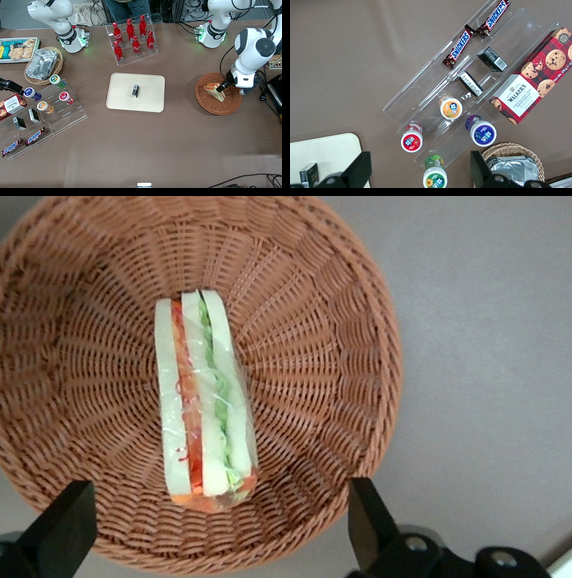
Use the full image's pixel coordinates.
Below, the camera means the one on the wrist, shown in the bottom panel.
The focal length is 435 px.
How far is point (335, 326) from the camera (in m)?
0.33
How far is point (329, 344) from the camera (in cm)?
33.2
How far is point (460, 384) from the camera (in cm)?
35.1
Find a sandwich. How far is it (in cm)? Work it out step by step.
Pixel: (203, 400)
Endpoints: (160, 405), (246, 397)
Apparent size = √((246 − 160)² + (405 − 397)²) = 86 px
True size ≈ 5.0 cm
Distance = focal length × true size ÷ apparent size = 435 × 5.0 ÷ 86 = 25.3 cm
